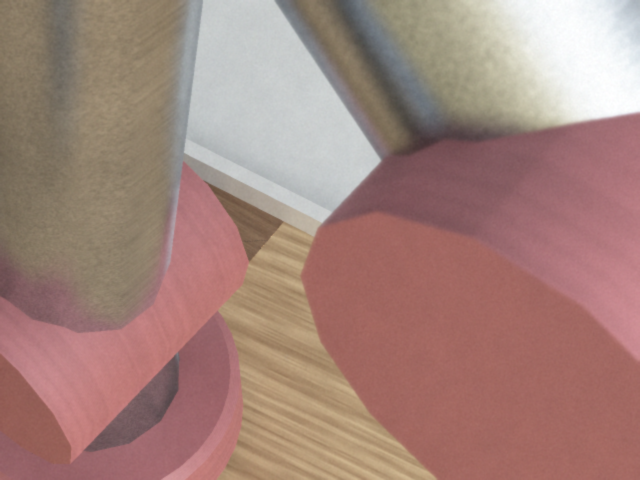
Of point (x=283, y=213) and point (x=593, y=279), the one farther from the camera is point (x=283, y=213).
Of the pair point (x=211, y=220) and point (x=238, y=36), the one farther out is point (x=238, y=36).
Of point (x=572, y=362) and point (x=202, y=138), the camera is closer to point (x=572, y=362).
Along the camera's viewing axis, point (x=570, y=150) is 25 cm out.
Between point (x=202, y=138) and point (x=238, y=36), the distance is 7 cm.
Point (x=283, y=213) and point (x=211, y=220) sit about 16 cm from each other.
